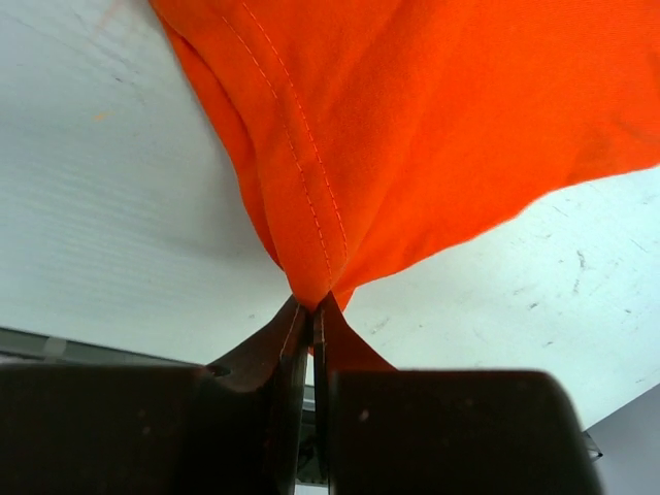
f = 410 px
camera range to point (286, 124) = 12.6 centimeters
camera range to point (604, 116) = 15.5 centimeters
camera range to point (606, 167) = 16.9 centimeters
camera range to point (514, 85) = 14.2 centimeters
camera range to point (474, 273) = 20.6 centimeters
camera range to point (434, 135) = 14.4 centimeters
